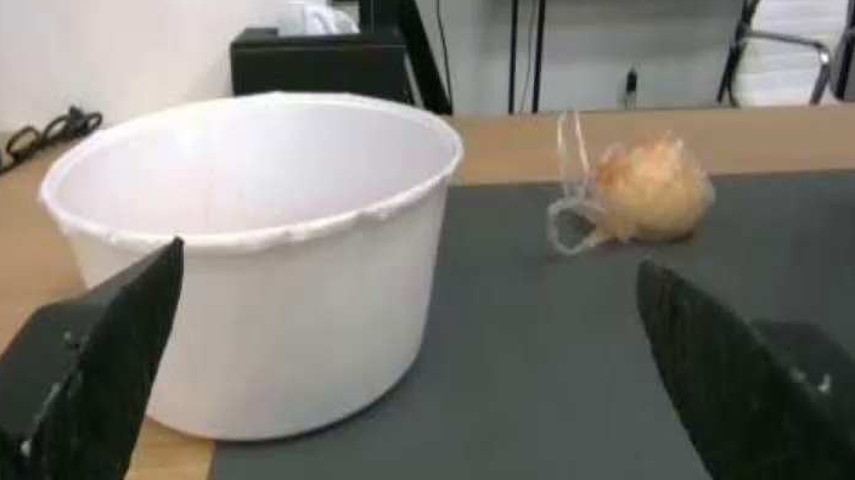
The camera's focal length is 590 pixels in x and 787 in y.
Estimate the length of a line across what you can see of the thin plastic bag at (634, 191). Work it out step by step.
Real size ≈ 13.3 cm
Edge pixels: (559, 182), (711, 201)
Apparent size = √((711 - 559)² + (201 - 182)²) = 153 px
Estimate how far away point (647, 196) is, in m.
0.45
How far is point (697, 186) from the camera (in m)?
0.46
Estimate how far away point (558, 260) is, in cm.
44.5
